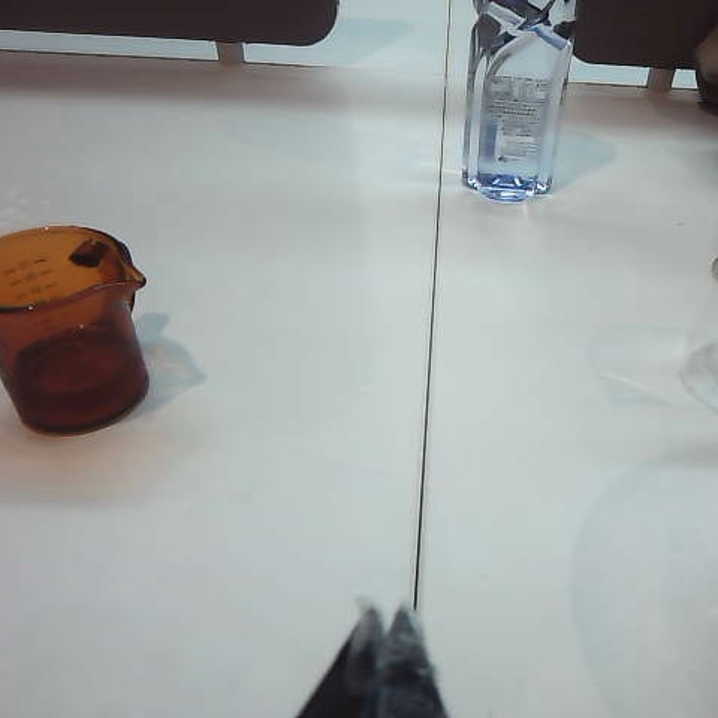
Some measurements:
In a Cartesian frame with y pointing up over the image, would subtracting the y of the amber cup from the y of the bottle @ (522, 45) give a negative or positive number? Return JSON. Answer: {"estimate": "positive"}
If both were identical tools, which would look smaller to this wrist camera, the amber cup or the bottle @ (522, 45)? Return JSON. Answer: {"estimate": "the bottle"}
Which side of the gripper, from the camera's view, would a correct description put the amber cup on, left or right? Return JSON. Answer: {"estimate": "left"}
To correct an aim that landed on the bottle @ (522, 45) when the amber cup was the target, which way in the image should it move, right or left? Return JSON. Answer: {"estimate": "left"}
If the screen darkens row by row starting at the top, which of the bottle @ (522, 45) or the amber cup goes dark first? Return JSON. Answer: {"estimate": "the bottle"}
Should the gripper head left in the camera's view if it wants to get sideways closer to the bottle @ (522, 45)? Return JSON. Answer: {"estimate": "no"}
